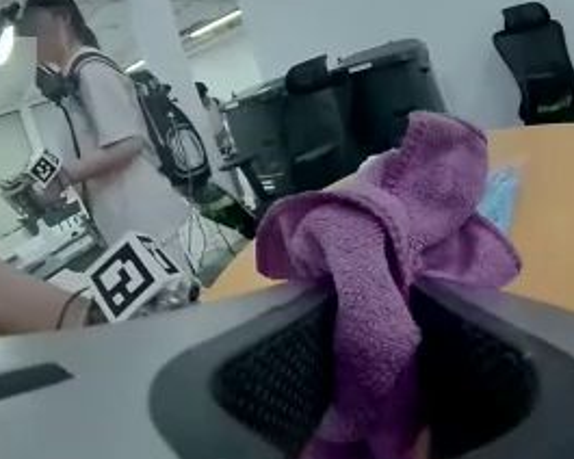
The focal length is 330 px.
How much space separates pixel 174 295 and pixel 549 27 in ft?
7.56

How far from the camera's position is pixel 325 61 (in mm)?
1522

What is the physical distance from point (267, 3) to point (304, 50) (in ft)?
1.78

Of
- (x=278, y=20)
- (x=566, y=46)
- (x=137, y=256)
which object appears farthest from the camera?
(x=278, y=20)

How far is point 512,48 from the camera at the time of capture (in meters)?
1.41

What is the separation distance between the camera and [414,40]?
5.242ft

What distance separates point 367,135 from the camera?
5.562 ft

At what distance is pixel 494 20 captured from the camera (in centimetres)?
148.3

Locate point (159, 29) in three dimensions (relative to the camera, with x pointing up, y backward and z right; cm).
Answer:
(129.0, -200.1, -96.4)

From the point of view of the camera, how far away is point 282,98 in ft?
6.08

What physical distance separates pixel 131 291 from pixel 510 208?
20.48 inches

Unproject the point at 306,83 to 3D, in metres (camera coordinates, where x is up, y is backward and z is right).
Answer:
(0.785, -1.674, 0.080)

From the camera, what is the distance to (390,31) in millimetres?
1895

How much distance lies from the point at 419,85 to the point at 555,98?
36.34 inches

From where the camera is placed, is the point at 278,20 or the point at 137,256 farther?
the point at 278,20

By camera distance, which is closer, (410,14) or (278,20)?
(410,14)

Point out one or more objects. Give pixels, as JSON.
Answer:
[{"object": "cloth", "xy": [397, 208]}]

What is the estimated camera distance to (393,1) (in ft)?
5.78
